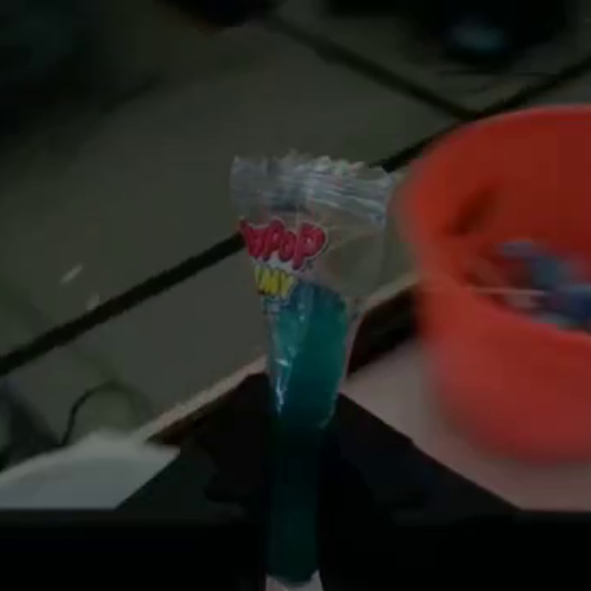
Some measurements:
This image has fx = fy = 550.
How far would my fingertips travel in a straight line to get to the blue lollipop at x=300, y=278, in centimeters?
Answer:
~3.4 cm
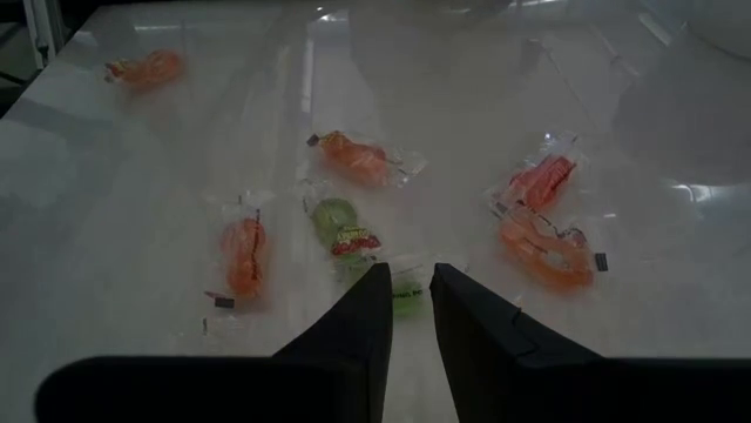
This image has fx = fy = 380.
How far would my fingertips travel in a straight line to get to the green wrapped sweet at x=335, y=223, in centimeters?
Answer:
~10.8 cm
